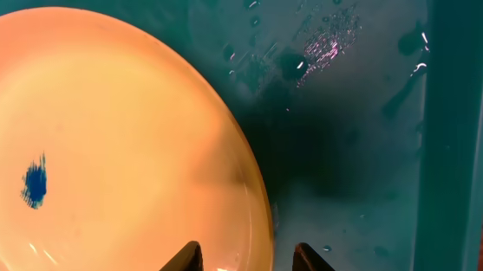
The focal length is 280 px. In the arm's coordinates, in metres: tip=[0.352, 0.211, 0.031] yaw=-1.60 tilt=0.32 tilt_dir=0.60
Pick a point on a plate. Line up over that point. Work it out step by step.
Plate: at (111, 156)
Going straight down, the gripper lands at: (259, 222)
Error right in the picture ≈ -0.073 m
Error up in the picture ≈ 0.027 m
Picture right, in the arm's axes = (cos(yaw), sin(yaw)) = (cos(-1.60), sin(-1.60)) = (-0.029, -1.000)
Picture up, in the arm's axes = (-sin(yaw), cos(yaw)) = (1.000, -0.029)
Move = error right * picture right + error up * picture up = -0.073 * (-0.029, -1.000) + 0.027 * (1.000, -0.029) = (0.029, 0.072) m
New position = tip + move = (0.352, 0.211) + (0.029, 0.072) = (0.381, 0.283) m
Length of the move = sqrt(0.029^2 + 0.072^2) = 0.078 m
Lined up before moving (within 0.02 m)? 0.078 >= 0.02, so no
